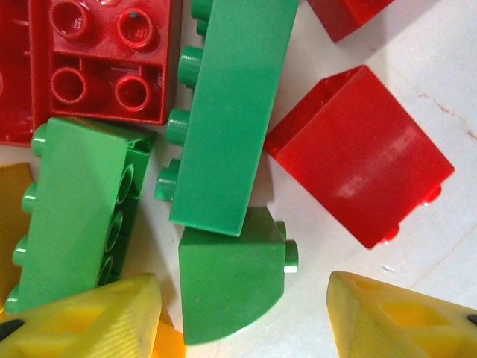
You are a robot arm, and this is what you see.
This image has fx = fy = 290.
If you index the photo as a matrix with rows counted from the top, does the long green brick at pixel (224, 112) sit in an earlier row than the small green curved brick at pixel (232, 286)?
[1] yes
[2] no
Answer:
1
Starting at the small green curved brick at pixel (232, 286) in the picture, which direction, right or left, leads horizontally to the red brick at pixel (358, 153)?
[1] right
[2] left
Answer:
1
Scanning the image column by column from right to left, which do you reach first, the long green brick at pixel (224, 112) or the red brick at pixel (358, 153)?
[1] the red brick
[2] the long green brick
Answer:
1
